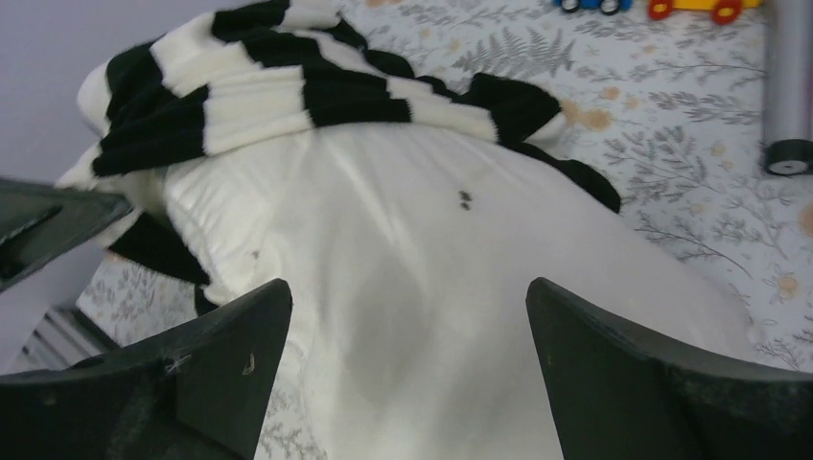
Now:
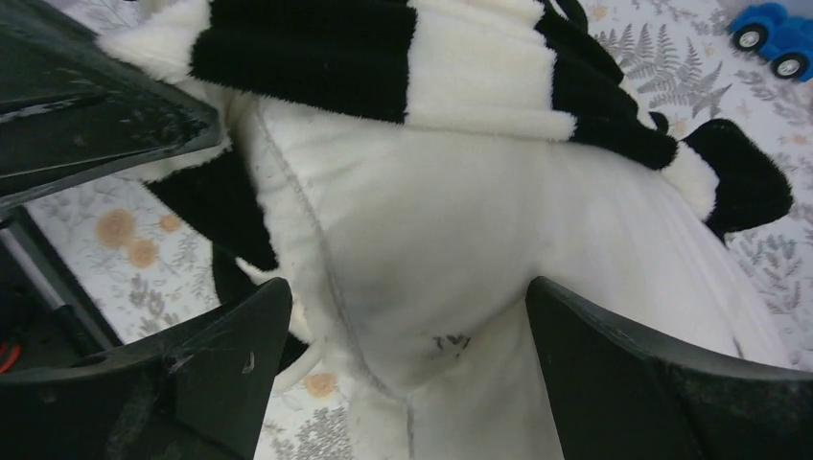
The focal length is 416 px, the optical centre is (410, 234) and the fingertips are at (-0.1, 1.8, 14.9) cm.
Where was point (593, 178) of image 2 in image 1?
[344, 143]
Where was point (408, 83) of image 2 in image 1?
[203, 136]
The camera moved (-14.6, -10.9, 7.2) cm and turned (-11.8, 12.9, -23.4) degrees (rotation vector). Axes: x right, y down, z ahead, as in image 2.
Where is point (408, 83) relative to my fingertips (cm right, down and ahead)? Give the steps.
In image 1: (203, 136)
Lens distortion: small
With the camera's turn undone = (203, 136) rotated by (11.8, -12.9, 23.4) degrees = (136, -101)
Shift in x = 136 − 408 = -272 px
Pixels from centre = 136 − 410 = -274 px
Depth = (focal length × move right − pixels from centre × move ahead) / shift = (416 × (-14.6) − (-274) × 7.2) / (-272) = (-6073.6 − (-1972.8)) / (-272) = -4100.8 / (-272) = 15.1 cm
Right of the camera = (x − centre x) × depth / focal length = (408 − 410) × 15.1 / 416 = -0.1 cm
Down from the camera = (y − centre y) × depth / focal length = (83 − 234) × 15.1 / 416 = -5.5 cm
Offset = (right, down, depth) − fingertips = (-0.1, -5.5, 15.1) − (-0.1, 1.8, 14.9) = (0.0, -7.3, 0.2) cm
Between the fingers? no
